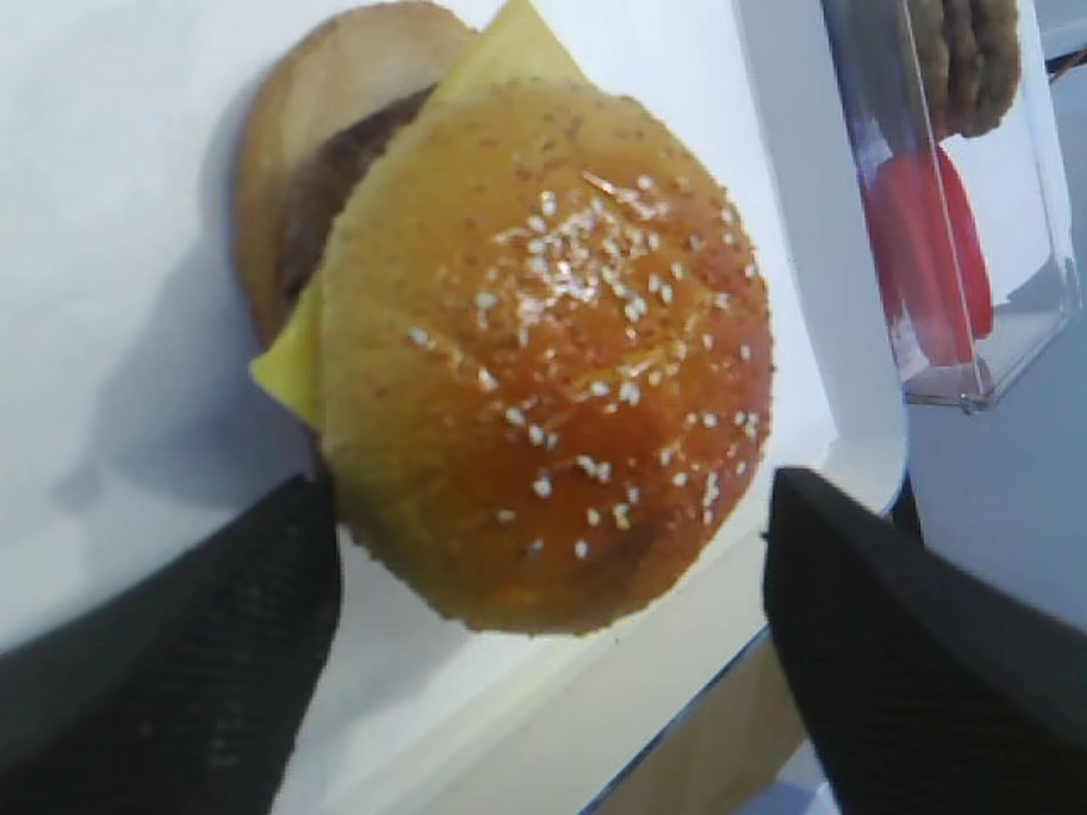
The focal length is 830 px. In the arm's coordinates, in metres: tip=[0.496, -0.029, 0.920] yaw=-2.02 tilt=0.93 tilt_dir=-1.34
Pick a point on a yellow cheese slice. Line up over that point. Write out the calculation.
Yellow cheese slice: at (508, 41)
Where the gripper would land: (552, 560)
Gap right in the image ≈ 0.008 m, ignoring height (the point only appears left of the landing spot because of the viewpoint)
Gap up in the image ≈ 0.090 m
Image right, in the arm's axes = (cos(yaw), sin(yaw)) = (cos(-2.02), sin(-2.02)) = (-0.434, -0.901)
Image up, in the arm's axes = (-sin(yaw), cos(yaw)) = (0.901, -0.434)
Move = gap right · image right + gap up · image up = 0.008 · (-0.434, -0.901) + 0.090 · (0.901, -0.434) = (0.078, -0.046) m
New position = tip + move = (0.496, -0.029) + (0.078, -0.046) = (0.574, -0.075) m
Distance to move = √(0.078² + (-0.046)²) = 0.091 m
Lined up already (within 0.02 m)? 0.091 ≥ 0.02, so no
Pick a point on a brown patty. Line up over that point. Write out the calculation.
Brown patty: at (333, 172)
Where the gripper would land: (552, 560)
Gap right in the image ≈ -0.022 m
Gap up in the image ≈ 0.060 m
Image right, in the arm's axes = (cos(yaw), sin(yaw)) = (cos(-2.02), sin(-2.02)) = (-0.434, -0.901)
Image up, in the arm's axes = (-sin(yaw), cos(yaw)) = (0.901, -0.434)
Move = gap right · image right + gap up · image up = -0.022 · (-0.434, -0.901) + 0.060 · (0.901, -0.434) = (0.064, -0.006) m
New position = tip + move = (0.496, -0.029) + (0.064, -0.006) = (0.560, -0.035) m
Distance to move = √(0.064² + (-0.006)²) = 0.064 m
Lined up already (within 0.02 m)? 0.064 ≥ 0.02, so no
